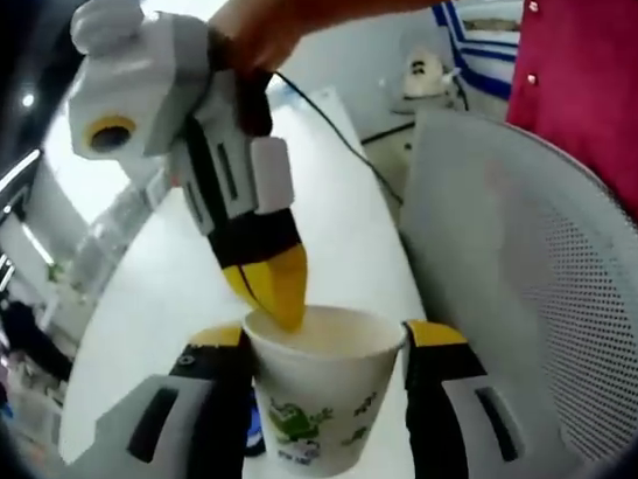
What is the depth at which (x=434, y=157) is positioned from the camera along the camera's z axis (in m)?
0.261

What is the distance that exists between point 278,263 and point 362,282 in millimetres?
250

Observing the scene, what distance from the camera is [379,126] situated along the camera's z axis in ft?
7.383

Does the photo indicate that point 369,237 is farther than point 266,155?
Yes

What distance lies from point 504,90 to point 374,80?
1.281 metres

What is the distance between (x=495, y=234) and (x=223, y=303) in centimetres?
43.8

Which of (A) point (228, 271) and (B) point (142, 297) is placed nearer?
(A) point (228, 271)

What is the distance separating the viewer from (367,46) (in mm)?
1709

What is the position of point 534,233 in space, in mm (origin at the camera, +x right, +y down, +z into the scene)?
(166, -1, 137)

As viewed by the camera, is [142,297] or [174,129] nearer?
[174,129]

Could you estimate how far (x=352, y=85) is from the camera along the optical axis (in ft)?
6.515

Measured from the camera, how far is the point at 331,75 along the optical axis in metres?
1.926

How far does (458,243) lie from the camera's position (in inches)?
9.25

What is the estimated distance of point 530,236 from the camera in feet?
0.465

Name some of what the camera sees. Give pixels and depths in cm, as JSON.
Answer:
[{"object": "white paper cup", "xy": [321, 407], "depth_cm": 7.9}]

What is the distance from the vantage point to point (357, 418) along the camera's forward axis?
0.084m

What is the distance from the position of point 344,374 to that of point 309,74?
7.939ft

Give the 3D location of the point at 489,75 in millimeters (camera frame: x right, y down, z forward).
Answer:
(1114, -1041, 1055)
